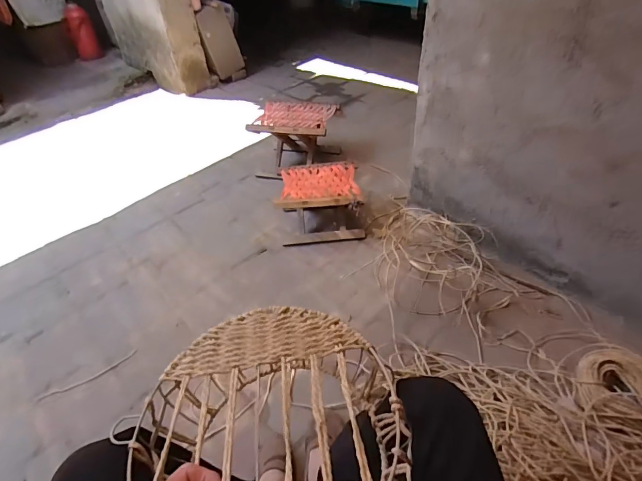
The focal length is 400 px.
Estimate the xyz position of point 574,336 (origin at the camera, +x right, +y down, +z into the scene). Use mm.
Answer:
(661, 252, 1046)

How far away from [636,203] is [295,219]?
97.8 cm

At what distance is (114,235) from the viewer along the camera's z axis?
1.45 metres

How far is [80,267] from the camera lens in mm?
1330

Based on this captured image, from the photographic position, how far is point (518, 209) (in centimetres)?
113.1

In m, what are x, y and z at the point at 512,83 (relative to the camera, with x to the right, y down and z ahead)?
(0.457, -0.376, 0.957)

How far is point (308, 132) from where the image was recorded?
1.54 m

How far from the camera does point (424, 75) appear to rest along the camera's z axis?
1135 millimetres

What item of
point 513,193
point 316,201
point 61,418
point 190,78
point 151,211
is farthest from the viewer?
point 190,78

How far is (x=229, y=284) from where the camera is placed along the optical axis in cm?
127.8

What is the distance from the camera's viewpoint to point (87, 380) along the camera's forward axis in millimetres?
1028

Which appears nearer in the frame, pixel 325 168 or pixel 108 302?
pixel 108 302

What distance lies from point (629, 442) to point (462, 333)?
0.40 metres

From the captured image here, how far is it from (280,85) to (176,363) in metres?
2.37

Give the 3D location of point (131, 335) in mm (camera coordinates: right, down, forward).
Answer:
(-531, 265, 1119)

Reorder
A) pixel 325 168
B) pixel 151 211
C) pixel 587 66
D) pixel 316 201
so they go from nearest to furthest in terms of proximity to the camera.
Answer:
pixel 587 66 < pixel 316 201 < pixel 325 168 < pixel 151 211

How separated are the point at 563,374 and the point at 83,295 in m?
1.36

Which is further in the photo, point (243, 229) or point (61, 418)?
point (243, 229)

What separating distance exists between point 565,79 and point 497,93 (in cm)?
15.9

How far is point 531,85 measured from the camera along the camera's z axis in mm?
929

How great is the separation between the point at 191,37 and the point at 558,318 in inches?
92.50

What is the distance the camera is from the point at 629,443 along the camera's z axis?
82.3cm

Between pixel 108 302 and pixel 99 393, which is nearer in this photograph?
pixel 99 393
